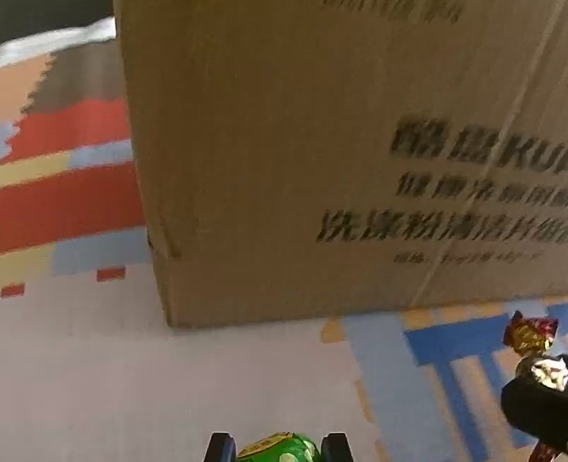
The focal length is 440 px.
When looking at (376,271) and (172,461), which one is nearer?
(172,461)

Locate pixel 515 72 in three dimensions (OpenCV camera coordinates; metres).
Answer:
(0.061, -0.046, 0.101)

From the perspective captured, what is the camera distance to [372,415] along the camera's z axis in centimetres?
14.7

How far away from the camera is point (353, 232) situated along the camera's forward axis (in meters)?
0.139

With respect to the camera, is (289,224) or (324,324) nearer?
(289,224)

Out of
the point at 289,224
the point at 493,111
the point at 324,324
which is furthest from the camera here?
the point at 324,324

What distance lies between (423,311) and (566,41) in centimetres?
13.0

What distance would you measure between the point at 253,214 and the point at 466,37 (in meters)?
0.076

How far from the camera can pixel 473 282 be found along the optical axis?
173 millimetres

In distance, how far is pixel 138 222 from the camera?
210 millimetres

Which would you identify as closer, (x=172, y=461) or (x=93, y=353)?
(x=172, y=461)

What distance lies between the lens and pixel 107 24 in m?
0.463

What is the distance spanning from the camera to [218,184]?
4.57 inches

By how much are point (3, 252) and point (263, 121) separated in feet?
0.548

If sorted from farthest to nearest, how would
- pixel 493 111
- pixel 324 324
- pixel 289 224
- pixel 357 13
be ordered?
pixel 324 324 → pixel 289 224 → pixel 493 111 → pixel 357 13

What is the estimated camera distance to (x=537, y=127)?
11.5cm

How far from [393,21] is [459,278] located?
0.374 feet

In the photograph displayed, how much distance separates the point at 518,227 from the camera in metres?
0.149

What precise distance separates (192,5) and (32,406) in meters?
0.146

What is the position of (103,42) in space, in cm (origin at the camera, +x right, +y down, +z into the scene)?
(-19.0, -21.7, 42.0)

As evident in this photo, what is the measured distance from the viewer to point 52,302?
171 mm

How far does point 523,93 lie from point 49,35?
53.6 centimetres

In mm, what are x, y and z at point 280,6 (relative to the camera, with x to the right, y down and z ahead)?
(0, -48, 84)
